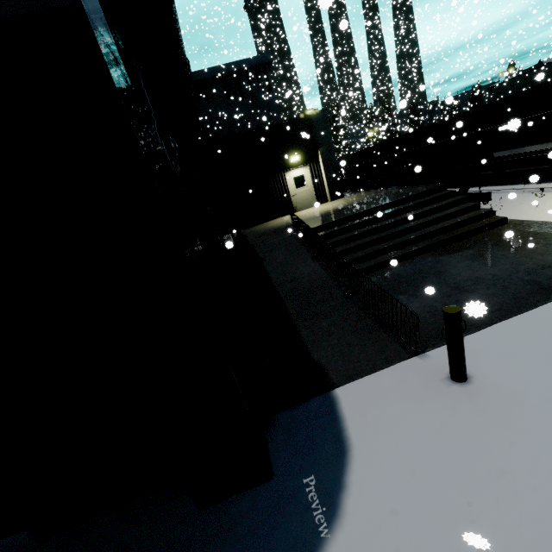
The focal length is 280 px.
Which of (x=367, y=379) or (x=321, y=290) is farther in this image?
(x=321, y=290)

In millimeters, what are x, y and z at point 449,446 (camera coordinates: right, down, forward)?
(2017, 1977, 3203)

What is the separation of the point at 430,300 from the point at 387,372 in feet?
8.72

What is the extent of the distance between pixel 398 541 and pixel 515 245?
27.1ft

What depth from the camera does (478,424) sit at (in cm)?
333

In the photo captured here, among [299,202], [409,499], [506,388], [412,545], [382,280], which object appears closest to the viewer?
[412,545]

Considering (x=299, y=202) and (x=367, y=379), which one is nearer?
(x=367, y=379)

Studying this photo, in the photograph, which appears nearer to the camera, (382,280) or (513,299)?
(513,299)

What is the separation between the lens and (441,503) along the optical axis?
2.72 metres

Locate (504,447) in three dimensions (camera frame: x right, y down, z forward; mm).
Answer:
(2504, 1879, 3029)

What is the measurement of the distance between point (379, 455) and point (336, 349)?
84.4 inches

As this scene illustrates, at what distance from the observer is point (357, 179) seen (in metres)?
18.5

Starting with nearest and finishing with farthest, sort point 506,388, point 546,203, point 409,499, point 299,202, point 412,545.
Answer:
point 412,545
point 409,499
point 506,388
point 546,203
point 299,202

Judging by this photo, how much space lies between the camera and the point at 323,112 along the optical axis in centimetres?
1567

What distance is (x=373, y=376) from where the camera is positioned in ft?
15.0

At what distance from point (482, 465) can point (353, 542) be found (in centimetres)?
158

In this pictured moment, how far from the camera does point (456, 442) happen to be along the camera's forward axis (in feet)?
10.6

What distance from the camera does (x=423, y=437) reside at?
338 centimetres

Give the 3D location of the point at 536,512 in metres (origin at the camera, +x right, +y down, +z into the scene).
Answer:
(2.34, 2.12, 2.47)

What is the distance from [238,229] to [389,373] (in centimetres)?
1347

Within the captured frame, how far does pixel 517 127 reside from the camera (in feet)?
14.9

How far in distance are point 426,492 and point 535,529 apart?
83cm

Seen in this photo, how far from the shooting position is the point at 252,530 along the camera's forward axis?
2.99 m
